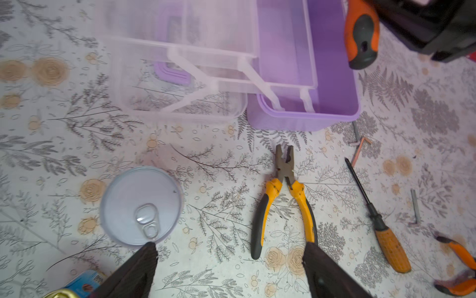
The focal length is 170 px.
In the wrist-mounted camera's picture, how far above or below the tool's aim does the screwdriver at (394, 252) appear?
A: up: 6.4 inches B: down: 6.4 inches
B: down: 6.4 inches

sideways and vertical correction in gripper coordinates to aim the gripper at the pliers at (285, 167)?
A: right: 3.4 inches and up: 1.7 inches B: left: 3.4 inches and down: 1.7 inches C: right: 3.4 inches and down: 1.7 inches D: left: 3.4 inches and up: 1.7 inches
C: right: 3.4 inches and down: 1.7 inches

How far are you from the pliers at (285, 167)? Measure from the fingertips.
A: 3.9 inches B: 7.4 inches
B: 7.4 inches

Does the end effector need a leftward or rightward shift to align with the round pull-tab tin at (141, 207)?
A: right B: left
B: left

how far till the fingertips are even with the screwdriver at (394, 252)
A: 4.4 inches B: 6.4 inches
A: 4.4 inches

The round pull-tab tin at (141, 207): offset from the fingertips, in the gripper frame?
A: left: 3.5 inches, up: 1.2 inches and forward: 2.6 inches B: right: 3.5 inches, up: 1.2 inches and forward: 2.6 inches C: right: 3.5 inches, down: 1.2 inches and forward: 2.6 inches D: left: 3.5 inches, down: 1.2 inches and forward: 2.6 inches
D: left: 3.5 inches, down: 1.2 inches and forward: 2.6 inches

